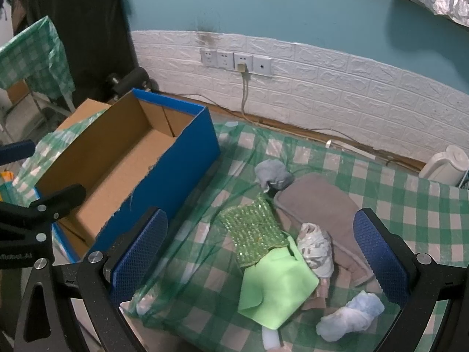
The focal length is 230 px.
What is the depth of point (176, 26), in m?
0.875
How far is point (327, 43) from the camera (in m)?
0.700
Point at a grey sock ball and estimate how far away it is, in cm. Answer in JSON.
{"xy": [272, 173], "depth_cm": 36.0}
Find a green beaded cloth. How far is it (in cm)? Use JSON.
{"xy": [255, 232], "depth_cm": 31.3}
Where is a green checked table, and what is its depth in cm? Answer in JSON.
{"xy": [417, 202], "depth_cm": 35.9}
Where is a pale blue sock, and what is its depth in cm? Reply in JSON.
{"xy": [351, 314], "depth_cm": 21.2}
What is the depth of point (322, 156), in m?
0.427
